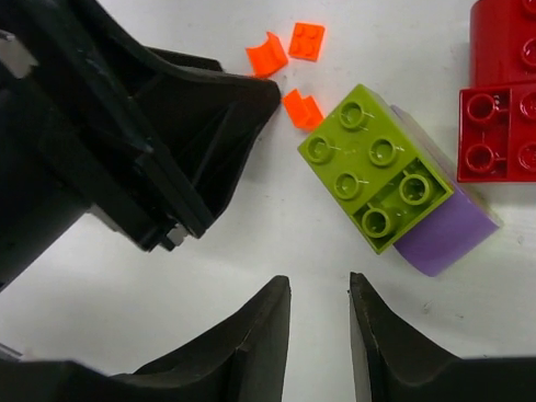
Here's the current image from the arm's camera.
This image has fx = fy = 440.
> side-to-side offset of the lime green brick from fingertips
Right: 1.4cm
> Robot, how far forward along the tool axis is the lime green brick from your fingertips?
2.8cm
